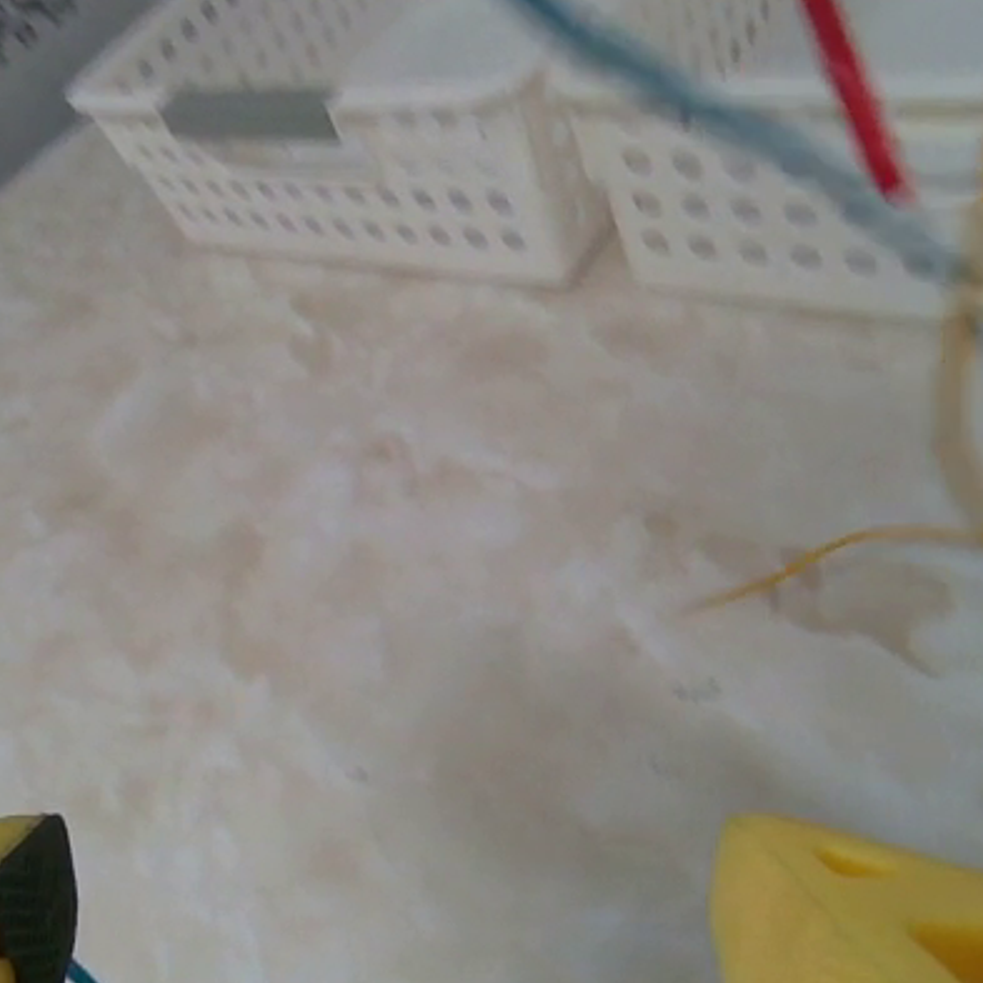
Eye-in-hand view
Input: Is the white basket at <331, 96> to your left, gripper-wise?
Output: yep
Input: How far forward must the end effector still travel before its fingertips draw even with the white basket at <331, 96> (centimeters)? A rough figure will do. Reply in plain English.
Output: Along where the gripper points, the separation between its tips and the white basket at <331, 96> is 26 centimetres.
